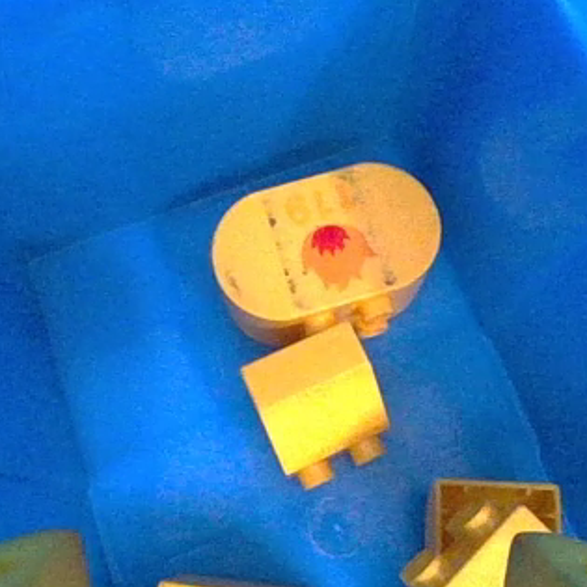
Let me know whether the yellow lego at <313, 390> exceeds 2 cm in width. yes
